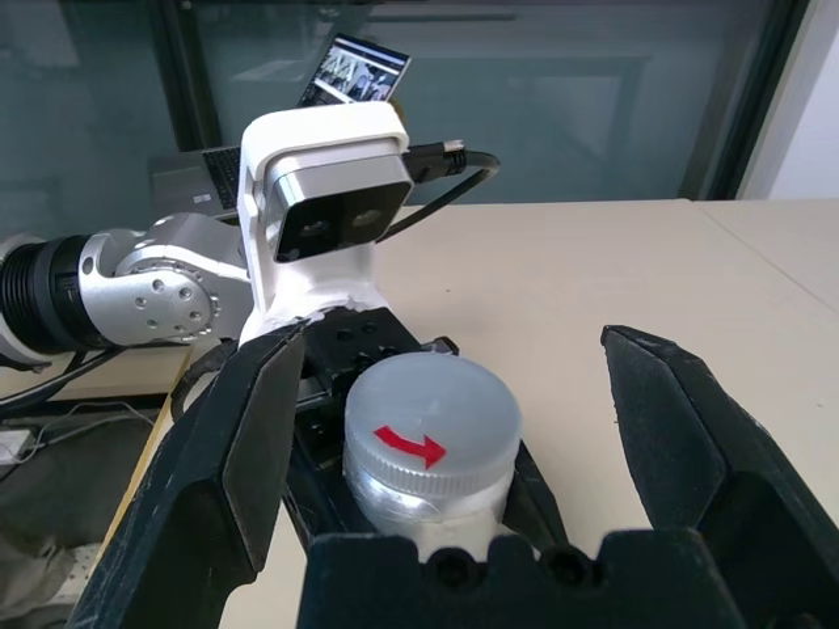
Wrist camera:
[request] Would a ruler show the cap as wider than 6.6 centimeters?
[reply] Nope
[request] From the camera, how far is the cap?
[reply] 12.7 centimeters
